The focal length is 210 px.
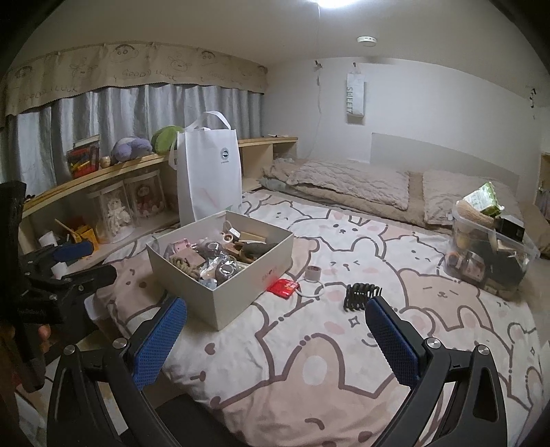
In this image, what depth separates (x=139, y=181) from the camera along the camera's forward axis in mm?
750

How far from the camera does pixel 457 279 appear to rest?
50.8 cm

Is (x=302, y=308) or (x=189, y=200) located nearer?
(x=302, y=308)

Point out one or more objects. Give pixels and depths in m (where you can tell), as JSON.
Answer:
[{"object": "white cardboard box", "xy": [237, 306], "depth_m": 0.430}, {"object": "white ring", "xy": [310, 292]}, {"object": "red packet", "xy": [283, 286], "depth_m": 0.535}]

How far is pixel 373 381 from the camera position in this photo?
11.08 inches

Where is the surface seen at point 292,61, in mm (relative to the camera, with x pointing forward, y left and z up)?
(1217, -117, 1341)

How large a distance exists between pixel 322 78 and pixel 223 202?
1.198 meters

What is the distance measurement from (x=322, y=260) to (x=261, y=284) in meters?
0.242

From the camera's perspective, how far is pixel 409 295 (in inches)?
18.83

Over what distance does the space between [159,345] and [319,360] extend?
0.345 m

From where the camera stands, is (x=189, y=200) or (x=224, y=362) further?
(x=189, y=200)

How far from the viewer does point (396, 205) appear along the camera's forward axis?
918 mm

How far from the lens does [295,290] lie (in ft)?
1.728

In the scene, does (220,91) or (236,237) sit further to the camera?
(220,91)

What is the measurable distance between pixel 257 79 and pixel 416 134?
1.228 m

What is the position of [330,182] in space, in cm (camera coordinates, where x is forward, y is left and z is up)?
(107.3, -28.2, 28.4)

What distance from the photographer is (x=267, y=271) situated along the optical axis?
1.653 feet

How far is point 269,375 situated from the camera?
1.007 ft
